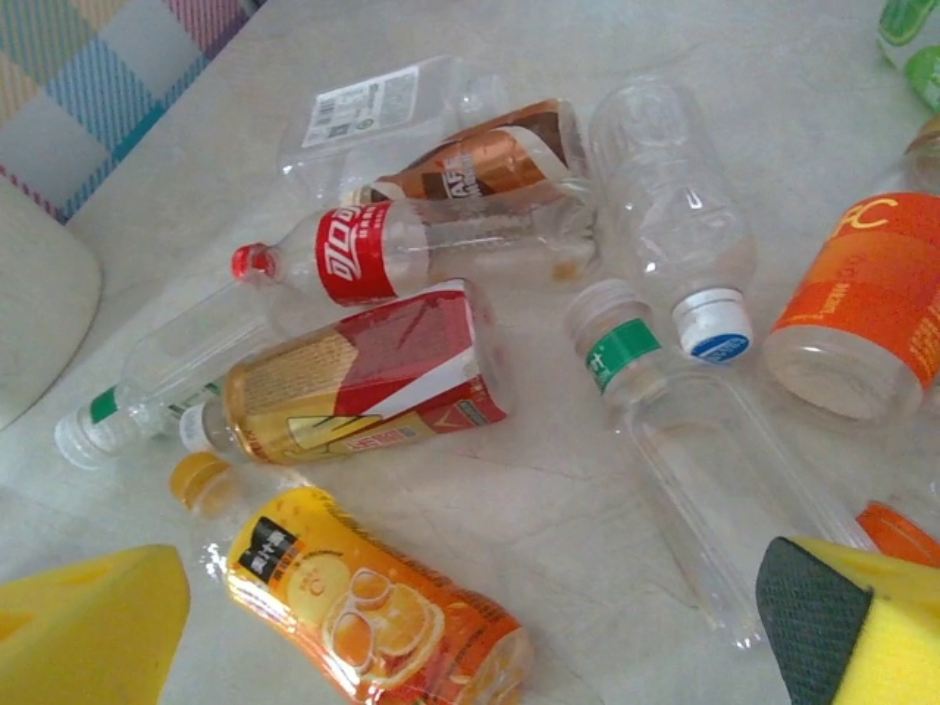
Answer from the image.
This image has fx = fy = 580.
(1) If the robot must leave behind whichever item appears nearer the bottom of the photo, which of the white label at [373, 103] or the red-and-yellow label at [870, 285] does it take?
Options: the red-and-yellow label | the white label
Solution: the white label
(2) Which direction should the white label at [373, 103] be pushed, away from the camera or toward the camera, so it ends up the same distance from the lens as the red-and-yellow label at [870, 285]?
Options: toward the camera | away from the camera
Solution: toward the camera
(3) In a y-up frame laid over the photo, is the y component of the offset vector from the white label at [373, 103] toward the red-and-yellow label at [870, 285] negative or positive?
Options: positive | negative
Solution: negative
(4) Would pulling the red-and-yellow label at [870, 285] to the right bring it closer to the centre of the photo?
Options: yes | no
Solution: no
(5) Suppose someone stood far beyond both objects, looking straight back toward the camera. Which would be farther from them, the red-and-yellow label at [870, 285] or the white label at [373, 103]?
Options: the red-and-yellow label | the white label
Solution: the red-and-yellow label
(6) Were the wrist camera rolled upside down about its lens axis, would the red-and-yellow label at [870, 285] show up to the left or right of the white label at [373, 103]?
Options: left | right
Solution: left
